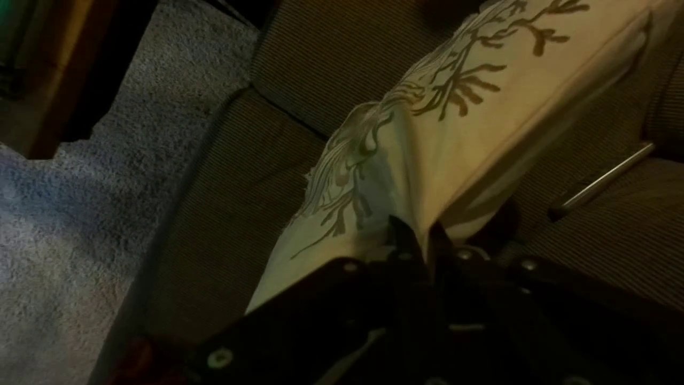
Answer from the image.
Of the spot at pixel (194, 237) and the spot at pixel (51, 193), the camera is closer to the spot at pixel (194, 237).
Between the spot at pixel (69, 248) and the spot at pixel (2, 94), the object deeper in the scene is the spot at pixel (69, 248).
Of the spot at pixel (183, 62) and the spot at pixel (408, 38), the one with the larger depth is the spot at pixel (183, 62).
